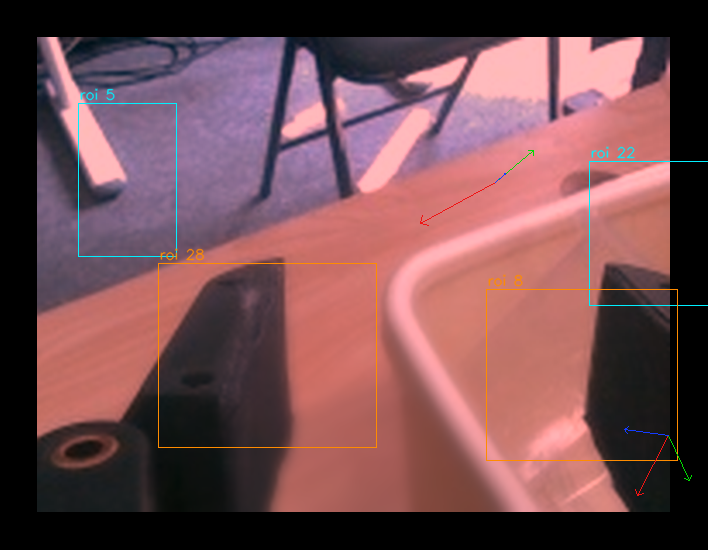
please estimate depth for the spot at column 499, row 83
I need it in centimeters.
180.8
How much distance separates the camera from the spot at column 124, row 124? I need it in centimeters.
177.3
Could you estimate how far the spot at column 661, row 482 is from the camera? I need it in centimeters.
8.1
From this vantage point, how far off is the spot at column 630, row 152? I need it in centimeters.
54.0
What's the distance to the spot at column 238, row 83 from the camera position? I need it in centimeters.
188.9
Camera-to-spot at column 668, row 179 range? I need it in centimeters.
27.2
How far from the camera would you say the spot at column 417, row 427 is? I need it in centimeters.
25.1
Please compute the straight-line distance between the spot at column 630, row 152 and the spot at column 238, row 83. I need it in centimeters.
148.6
